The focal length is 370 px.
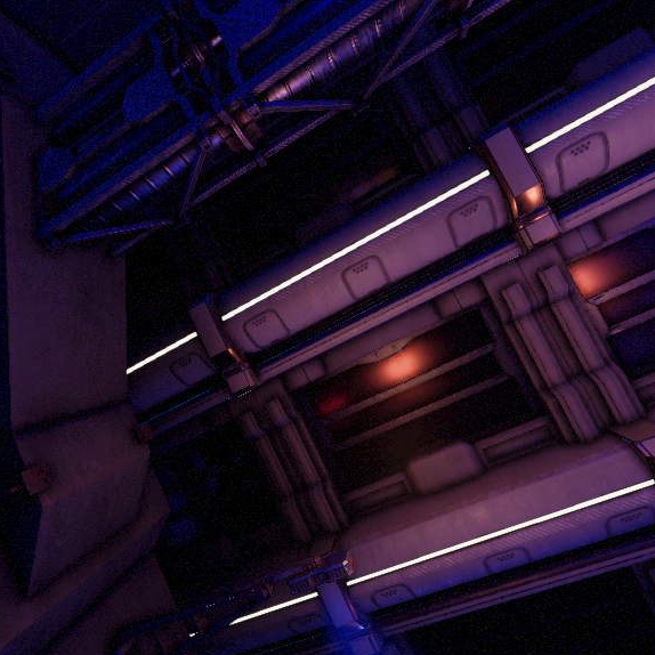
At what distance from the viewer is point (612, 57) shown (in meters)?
5.77

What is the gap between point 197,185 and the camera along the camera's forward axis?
24.0ft

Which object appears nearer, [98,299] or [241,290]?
[98,299]

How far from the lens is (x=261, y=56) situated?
3.54 meters

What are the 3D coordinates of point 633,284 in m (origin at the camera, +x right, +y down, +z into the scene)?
(4.86, -0.67, 6.01)

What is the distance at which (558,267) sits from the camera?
19.1 ft

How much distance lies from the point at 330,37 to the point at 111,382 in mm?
4616

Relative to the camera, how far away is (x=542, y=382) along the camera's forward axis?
19.7ft

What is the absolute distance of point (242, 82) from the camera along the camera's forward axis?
3.35 meters

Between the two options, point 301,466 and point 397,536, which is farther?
point 301,466

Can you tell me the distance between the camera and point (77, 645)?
12.8 ft

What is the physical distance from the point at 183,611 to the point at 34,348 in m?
3.43

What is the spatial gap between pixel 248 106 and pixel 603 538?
697 cm

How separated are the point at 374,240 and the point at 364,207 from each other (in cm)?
137

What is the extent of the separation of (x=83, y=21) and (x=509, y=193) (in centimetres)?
590

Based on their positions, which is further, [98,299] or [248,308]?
[248,308]

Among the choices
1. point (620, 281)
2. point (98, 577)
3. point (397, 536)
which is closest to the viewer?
point (98, 577)

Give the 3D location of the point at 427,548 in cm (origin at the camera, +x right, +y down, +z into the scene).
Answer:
(150, 333, 546)

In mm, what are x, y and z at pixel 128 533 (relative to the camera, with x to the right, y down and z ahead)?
(-2739, 2830, 4826)

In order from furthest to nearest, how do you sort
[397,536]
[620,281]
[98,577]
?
1. [620,281]
2. [397,536]
3. [98,577]

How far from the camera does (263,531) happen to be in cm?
700

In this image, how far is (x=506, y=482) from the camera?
18.3 feet

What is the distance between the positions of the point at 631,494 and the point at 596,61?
6.32 metres
